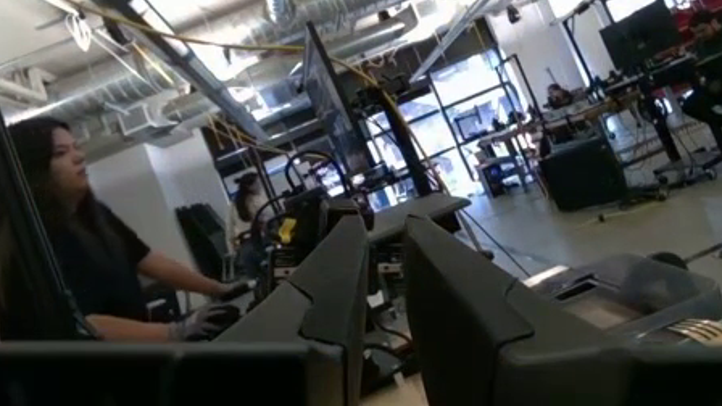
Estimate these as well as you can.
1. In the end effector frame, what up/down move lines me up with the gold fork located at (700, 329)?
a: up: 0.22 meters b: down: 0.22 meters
b
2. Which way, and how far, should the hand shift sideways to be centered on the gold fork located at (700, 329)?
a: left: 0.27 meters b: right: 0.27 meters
b
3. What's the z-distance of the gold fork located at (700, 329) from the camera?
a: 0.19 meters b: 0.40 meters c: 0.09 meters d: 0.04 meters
b
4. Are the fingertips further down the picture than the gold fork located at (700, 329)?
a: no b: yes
a
